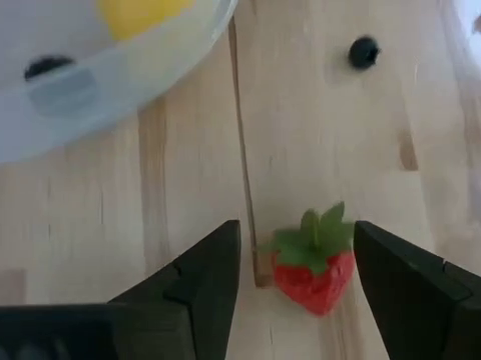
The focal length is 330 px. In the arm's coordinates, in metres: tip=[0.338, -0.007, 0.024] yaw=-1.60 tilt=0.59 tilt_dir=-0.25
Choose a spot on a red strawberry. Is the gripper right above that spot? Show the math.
Red strawberry: at (313, 265)
Going straight down, the gripper lands at: (290, 237)
Offset right in the image: about 0.007 m
Offset up in the image: about -0.011 m
Image right, in the arm's axes = (cos(yaw), sin(yaw)) = (cos(-1.60), sin(-1.60)) = (-0.029, -1.000)
Image up, in the arm's axes = (-sin(yaw), cos(yaw)) = (1.000, -0.029)
Move = offset right * image right + offset up * image up = 0.007 * (-0.029, -1.000) + (-0.011) * (1.000, -0.029) = (-0.011, -0.007) m
New position = tip + move = (0.338, -0.007) + (-0.011, -0.007) = (0.327, -0.014) m
Distance to move = sqrt((-0.011)^2 + (-0.007)^2) = 0.013 m
Lined up (within 0.02 m)? 0.013 < 0.02, so yes
